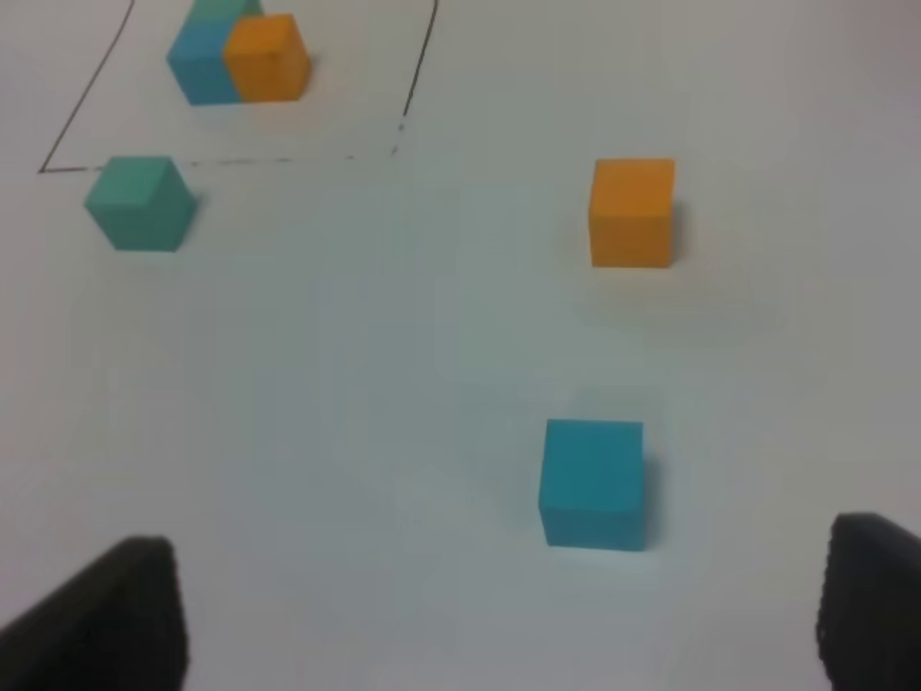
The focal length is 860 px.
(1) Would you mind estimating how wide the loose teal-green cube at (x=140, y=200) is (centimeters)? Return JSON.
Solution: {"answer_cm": 6.6}
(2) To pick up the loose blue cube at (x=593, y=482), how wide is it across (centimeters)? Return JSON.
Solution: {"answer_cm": 4.2}
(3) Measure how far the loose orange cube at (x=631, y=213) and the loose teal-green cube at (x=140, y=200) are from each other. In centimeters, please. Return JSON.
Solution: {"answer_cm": 28.4}
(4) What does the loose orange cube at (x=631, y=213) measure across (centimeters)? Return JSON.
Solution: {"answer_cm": 4.1}
